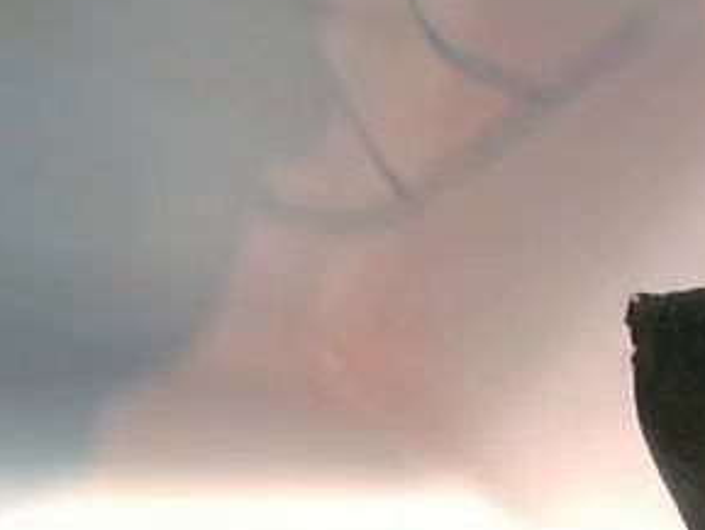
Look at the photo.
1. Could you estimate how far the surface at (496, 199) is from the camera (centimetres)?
35.5
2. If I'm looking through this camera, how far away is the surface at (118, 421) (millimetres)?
294
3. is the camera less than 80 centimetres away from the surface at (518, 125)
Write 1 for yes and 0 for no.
1
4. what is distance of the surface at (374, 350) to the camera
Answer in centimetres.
37.2
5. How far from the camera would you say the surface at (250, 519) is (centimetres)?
27.5
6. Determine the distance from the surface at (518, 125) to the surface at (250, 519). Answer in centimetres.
16.4
